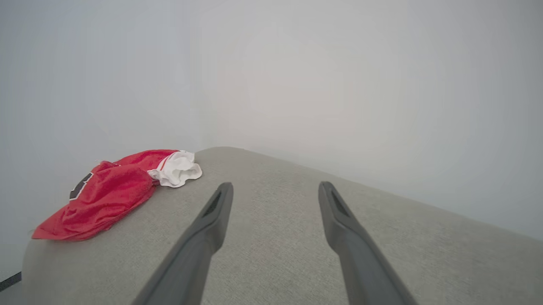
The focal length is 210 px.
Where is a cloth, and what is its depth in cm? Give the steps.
Pixel: (178, 168)
Endpoints: (156, 179), (194, 161)
Apparent size = sqrt((194 - 156)^2 + (179 - 161)^2) = 42 px
True size ≈ 8.7 cm
Distance from the camera = focal length * true size / apparent size = 210 * 8.7 / 42 = 43.5 cm
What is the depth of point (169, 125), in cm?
90.1
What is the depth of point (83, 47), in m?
0.640
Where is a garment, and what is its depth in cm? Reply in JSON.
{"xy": [116, 187], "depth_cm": 39.3}
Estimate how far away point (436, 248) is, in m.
0.277
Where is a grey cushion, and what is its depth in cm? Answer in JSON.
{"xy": [464, 263], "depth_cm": 25.6}
